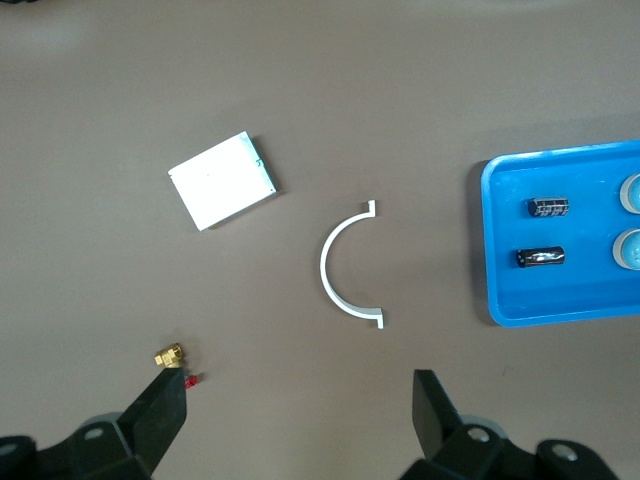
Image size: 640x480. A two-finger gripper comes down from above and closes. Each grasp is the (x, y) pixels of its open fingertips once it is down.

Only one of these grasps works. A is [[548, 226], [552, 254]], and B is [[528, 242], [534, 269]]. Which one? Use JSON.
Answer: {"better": "B", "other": "finger_hits_object"}

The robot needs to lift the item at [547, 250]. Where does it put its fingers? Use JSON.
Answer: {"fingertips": [[534, 240], [536, 269]]}

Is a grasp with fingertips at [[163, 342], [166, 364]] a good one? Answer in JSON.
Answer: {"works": true}

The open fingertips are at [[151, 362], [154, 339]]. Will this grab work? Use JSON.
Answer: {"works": false, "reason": "slips"}

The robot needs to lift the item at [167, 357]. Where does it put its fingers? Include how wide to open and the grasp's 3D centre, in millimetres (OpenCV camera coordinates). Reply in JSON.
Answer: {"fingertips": [[164, 374], [174, 331]], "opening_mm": 76, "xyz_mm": [-253, 179, 634]}

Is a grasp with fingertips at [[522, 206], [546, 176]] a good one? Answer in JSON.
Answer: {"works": false, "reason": "slips"}

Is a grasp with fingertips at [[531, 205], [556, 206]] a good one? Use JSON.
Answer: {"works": false, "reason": "too_narrow"}

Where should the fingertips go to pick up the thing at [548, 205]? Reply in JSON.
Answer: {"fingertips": [[543, 221], [544, 191]]}

